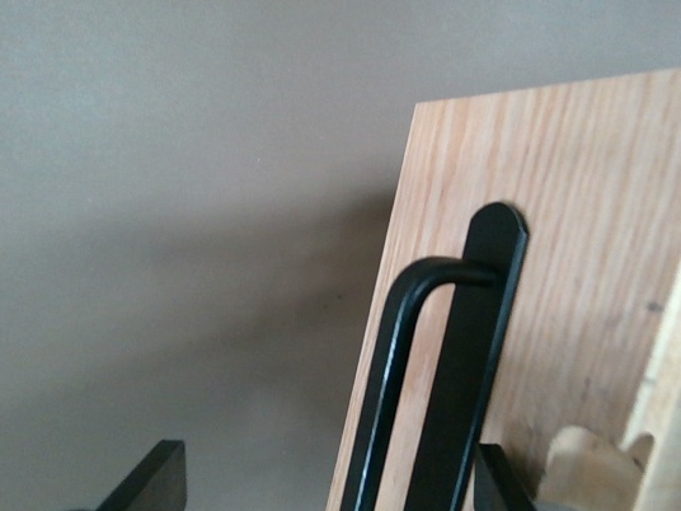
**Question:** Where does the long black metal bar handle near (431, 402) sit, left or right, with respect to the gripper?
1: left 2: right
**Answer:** 2

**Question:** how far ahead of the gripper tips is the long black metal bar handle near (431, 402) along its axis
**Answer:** 1.4 centimeters

